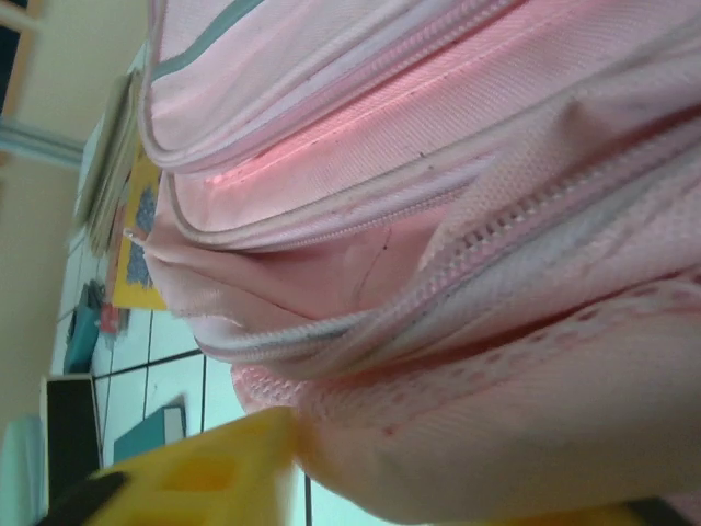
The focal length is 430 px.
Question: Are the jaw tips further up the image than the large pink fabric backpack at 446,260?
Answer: No.

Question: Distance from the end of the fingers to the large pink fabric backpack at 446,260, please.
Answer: 4.3 centimeters.

